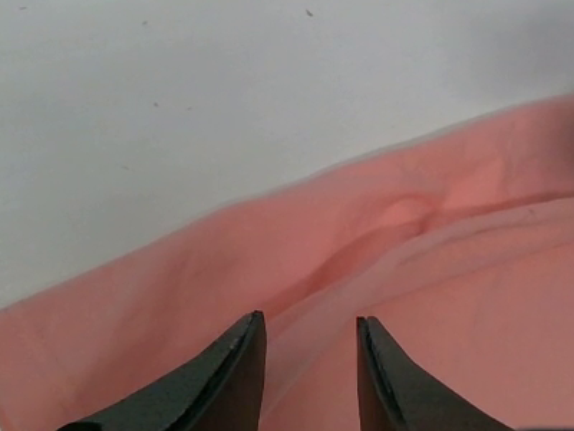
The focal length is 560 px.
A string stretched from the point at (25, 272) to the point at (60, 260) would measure 1.4 centimetres.
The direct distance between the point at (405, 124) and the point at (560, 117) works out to 11.8 centimetres.
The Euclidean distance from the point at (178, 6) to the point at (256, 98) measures 6.2 centimetres.
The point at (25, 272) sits 24.1 centimetres from the camera.
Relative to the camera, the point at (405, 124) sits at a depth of 32.5 centimetres.
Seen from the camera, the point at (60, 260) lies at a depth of 24.6 centimetres.
